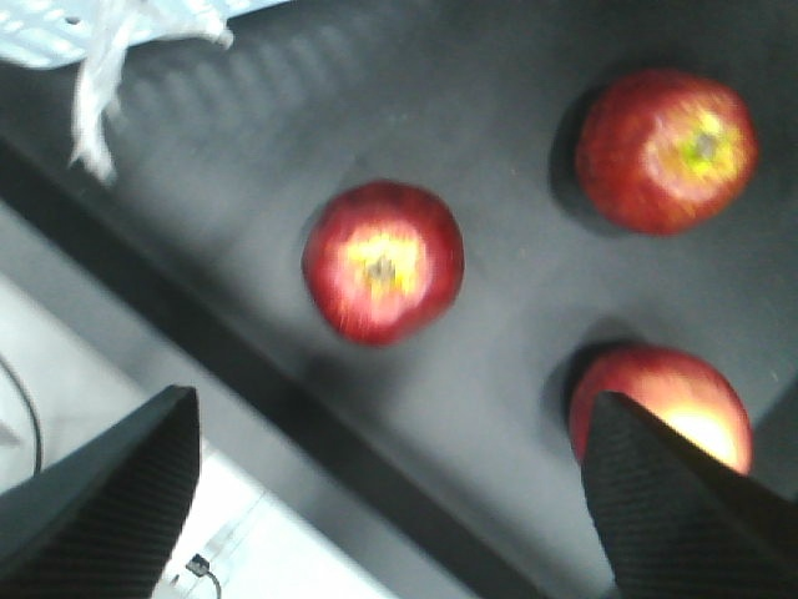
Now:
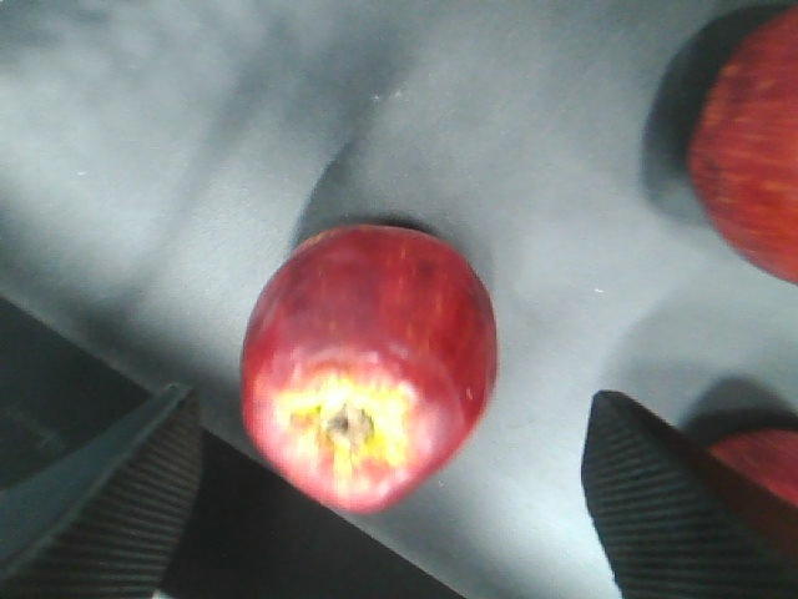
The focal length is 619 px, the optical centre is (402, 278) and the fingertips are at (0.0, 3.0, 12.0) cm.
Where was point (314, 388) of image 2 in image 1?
[366, 240]
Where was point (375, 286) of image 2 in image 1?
[399, 198]
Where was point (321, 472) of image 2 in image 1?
[364, 298]
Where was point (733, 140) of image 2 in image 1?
[594, 140]
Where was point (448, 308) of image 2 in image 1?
[439, 216]
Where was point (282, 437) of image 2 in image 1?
[343, 274]
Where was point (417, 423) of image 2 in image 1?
[421, 267]
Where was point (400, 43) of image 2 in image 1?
[407, 88]
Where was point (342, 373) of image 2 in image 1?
[382, 232]
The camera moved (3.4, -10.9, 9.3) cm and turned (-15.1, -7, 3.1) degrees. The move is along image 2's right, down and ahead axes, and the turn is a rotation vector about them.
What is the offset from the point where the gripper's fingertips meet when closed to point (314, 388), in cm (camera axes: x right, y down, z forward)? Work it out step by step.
Same point in image 1: (366, 240)
Lens distortion: small
With the camera's turn undone = (366, 240) rotated by (15.1, 7, -3.1) degrees = (436, 69)
Shift in y = 69 - 388 = -319 px
Pixels from centre = 69 - 278 = -209 px
Depth = (focal length × move down - pixels from centre × move ahead) / shift = (619 × (-10.9) - (-209) × 9.3) / (-319) = (-6747.1 - (-1943.7)) / (-319) = -4803.4 / (-319) = 15.1 cm
Right of the camera = (x - centre x) × depth / focal length = (314 - 402) × 15.1 / 619 = -2.1 cm
Down from the camera = (y - centre y) × depth / focal length = (388 - 278) × 15.1 / 619 = 2.7 cm
Offset = (right, down, depth) - fingertips = (-2.1, 2.7, 15.1) - (0.0, 3.0, 12.0) = (-2.1, -0.3, 3.1) cm
Between the fingers? no
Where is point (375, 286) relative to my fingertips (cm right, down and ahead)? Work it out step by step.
Same point in image 1: (399, 198)
Lens distortion: small
With the camera's turn undone = (399, 198) rotated by (15.1, 7, -3.1) degrees = (469, 19)
Shift in y = 19 - 286 = -267 px
Pixels from centre = 19 - 278 = -259 px
Depth = (focal length × move down - pixels from centre × move ahead) / shift = (619 × (-10.9) - (-259) × 9.3) / (-267) = (-6747.1 - (-2408.7)) / (-267) = -4338.4 / (-267) = 16.2 cm
Right of the camera = (x - centre x) × depth / focal length = (375 - 402) × 16.2 / 619 = -0.7 cm
Down from the camera = (y - centre y) × depth / focal length = (286 - 278) × 16.2 / 619 = 0.2 cm
Offset = (right, down, depth) - fingertips = (-0.7, 0.2, 16.2) - (0.0, 3.0, 12.0) = (-0.7, -2.8, 4.2) cm
Between the fingers? no
